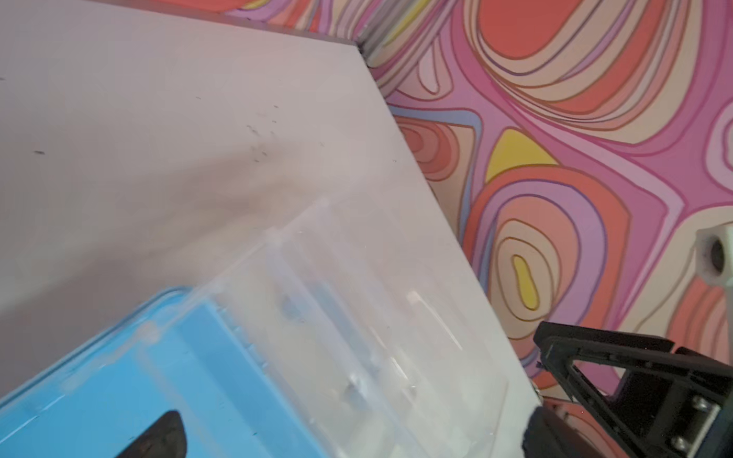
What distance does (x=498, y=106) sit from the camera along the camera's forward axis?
0.595 metres

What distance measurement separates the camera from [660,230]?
0.493 meters

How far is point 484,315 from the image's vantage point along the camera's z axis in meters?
0.582

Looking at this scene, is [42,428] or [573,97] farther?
[573,97]

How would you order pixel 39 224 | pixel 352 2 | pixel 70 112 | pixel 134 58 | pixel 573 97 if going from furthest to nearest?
pixel 352 2 → pixel 573 97 → pixel 134 58 → pixel 70 112 → pixel 39 224

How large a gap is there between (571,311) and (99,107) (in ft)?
2.253

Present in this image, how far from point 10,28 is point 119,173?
148 millimetres

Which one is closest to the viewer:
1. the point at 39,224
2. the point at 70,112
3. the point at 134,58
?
the point at 39,224

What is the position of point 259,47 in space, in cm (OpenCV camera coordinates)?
(-15.1, -23.8, 49.1)

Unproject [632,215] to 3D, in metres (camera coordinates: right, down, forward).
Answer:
(0.373, -0.017, 0.509)

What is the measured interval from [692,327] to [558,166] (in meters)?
0.269

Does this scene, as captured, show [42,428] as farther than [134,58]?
No

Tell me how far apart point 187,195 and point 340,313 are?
0.654ft

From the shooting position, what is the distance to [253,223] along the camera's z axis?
37.4cm

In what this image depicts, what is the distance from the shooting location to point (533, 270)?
2.023 feet

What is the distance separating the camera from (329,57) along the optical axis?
1.951 feet

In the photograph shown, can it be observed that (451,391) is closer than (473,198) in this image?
Yes

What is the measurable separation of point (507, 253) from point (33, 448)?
63.4cm

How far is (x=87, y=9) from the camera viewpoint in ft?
1.146

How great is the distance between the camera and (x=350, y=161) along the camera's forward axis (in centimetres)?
52.1

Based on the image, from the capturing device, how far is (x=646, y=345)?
9.16 inches

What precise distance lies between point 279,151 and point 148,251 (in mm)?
198

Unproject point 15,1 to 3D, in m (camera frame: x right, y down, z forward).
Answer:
(-0.318, -0.193, 0.307)
